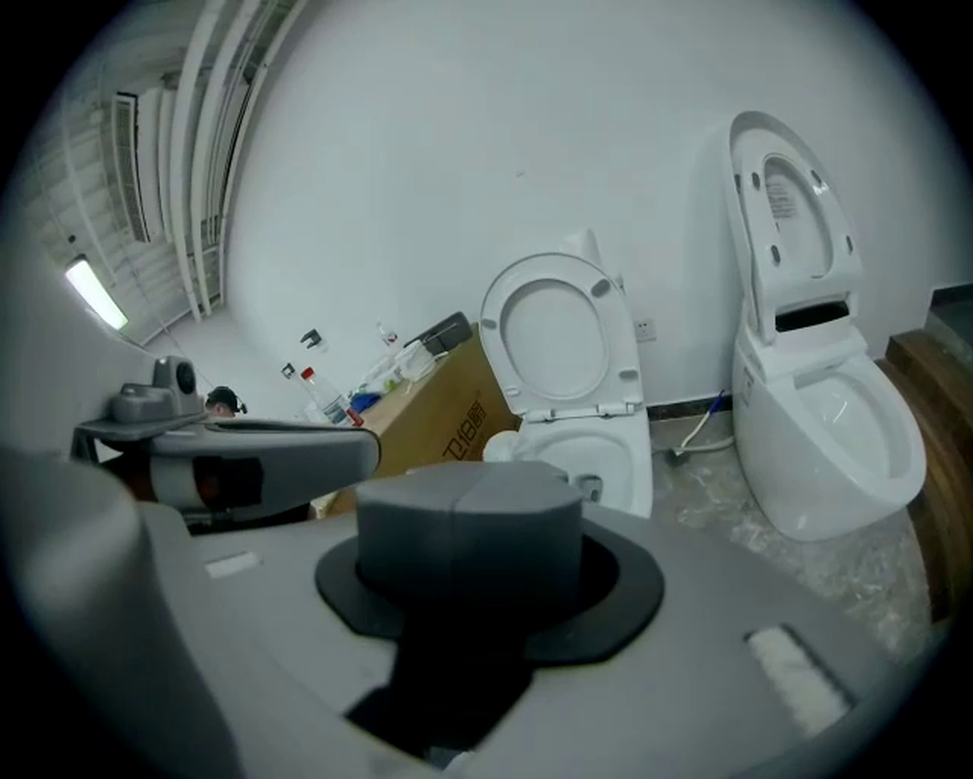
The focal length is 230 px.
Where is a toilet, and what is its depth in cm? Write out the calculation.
Pixel: (586, 443)
Edge pixels: (500, 386), (640, 383)
Size in the image = √((640 - 500)² + (386 - 383)²) = 140 px
Real size ≈ 35.1 cm
Depth = focal length · real size / size in the image = 230 · 35.1 / 140 = 57.7 cm
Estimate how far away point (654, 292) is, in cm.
59.7
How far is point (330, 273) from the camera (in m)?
1.025
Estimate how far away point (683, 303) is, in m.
0.574
